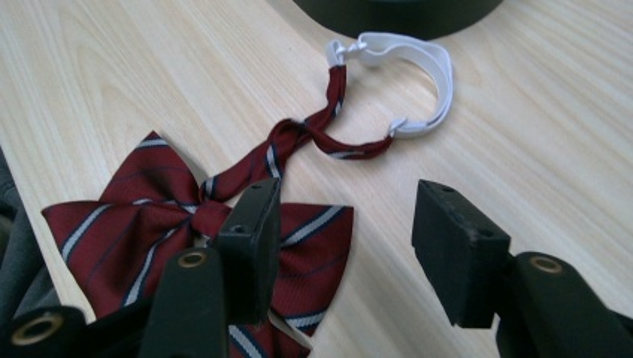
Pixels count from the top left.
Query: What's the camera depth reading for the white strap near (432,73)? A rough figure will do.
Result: Roughly 175 millimeters.
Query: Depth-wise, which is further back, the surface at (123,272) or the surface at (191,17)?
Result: The surface at (191,17).
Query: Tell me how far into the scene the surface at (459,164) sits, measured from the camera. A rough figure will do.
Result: Roughly 160 millimeters.
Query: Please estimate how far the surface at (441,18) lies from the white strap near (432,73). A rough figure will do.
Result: Roughly 30 millimeters.
